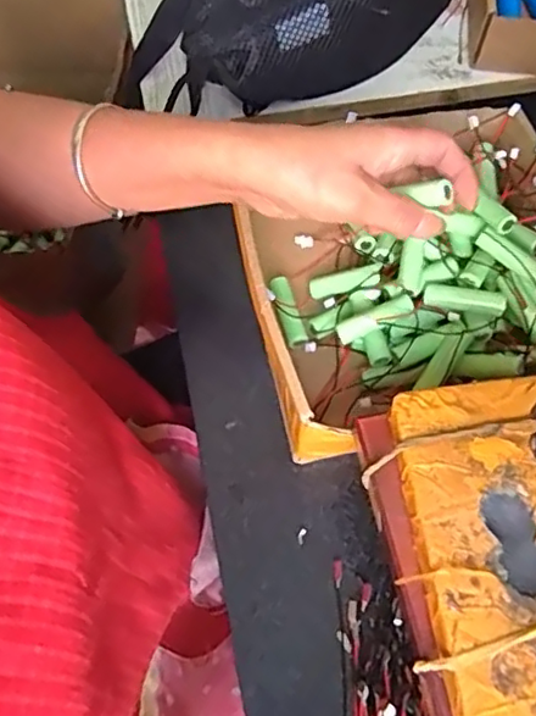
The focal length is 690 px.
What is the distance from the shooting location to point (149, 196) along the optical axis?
1.260 feet

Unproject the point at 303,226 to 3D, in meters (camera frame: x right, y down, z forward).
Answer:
(0.025, -0.092, 0.472)

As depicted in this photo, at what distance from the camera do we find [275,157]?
1.119 feet

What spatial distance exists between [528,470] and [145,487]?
7.78 inches

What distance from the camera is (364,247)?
447 millimetres

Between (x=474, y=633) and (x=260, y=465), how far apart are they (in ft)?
0.54

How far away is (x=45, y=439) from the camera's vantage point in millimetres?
267

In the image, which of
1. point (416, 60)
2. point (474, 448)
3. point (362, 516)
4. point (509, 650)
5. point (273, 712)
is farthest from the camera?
point (416, 60)

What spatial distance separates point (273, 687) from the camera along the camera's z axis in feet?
1.20

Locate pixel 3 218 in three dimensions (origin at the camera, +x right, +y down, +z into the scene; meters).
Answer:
(-0.156, -0.082, 0.405)

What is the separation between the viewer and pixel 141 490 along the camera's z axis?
376 mm

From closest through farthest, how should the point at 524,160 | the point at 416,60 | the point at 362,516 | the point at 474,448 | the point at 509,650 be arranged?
the point at 509,650, the point at 474,448, the point at 362,516, the point at 524,160, the point at 416,60

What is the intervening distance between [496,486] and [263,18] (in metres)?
0.32

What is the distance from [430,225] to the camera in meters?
0.37

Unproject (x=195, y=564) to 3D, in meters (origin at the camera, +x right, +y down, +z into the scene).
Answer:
(-0.043, 0.123, 0.424)

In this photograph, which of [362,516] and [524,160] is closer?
[362,516]

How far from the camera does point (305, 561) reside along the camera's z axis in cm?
38.9

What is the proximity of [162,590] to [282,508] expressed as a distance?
0.256 feet

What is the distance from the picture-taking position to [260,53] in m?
0.44

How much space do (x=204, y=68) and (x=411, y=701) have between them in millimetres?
395

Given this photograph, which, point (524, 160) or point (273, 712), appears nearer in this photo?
point (273, 712)

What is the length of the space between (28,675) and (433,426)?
0.19 m

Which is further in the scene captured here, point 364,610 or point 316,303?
point 316,303
